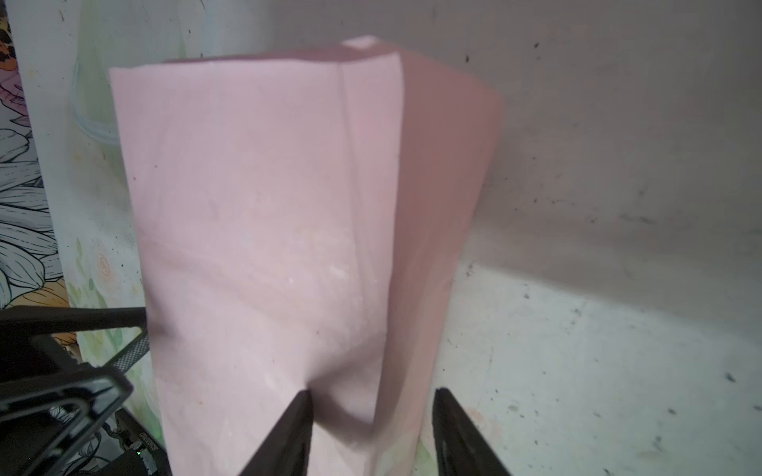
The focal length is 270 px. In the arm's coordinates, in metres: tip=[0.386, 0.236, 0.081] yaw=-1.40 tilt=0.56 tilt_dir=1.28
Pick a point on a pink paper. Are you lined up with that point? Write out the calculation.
Pink paper: at (305, 169)
Going straight down, the gripper lands at: (371, 404)
Gap right in the image ≈ -0.006 m
Gap up in the image ≈ 0.074 m
Image right, in the arm's axes = (cos(yaw), sin(yaw)) = (cos(-1.40), sin(-1.40)) = (0.170, -0.985)
Image up, in the arm's axes = (-sin(yaw), cos(yaw)) = (0.985, 0.170)
Move = gap right × image right + gap up × image up = -0.006 × (0.170, -0.985) + 0.074 × (0.985, 0.170) = (0.072, 0.018) m
Goal = tip + move = (0.386, 0.236) + (0.072, 0.018) = (0.458, 0.254) m
Length of the move = √(0.072² + 0.018²) = 0.074 m
Lined up (within 0.02 m)? 0.074 ≥ 0.02, so no
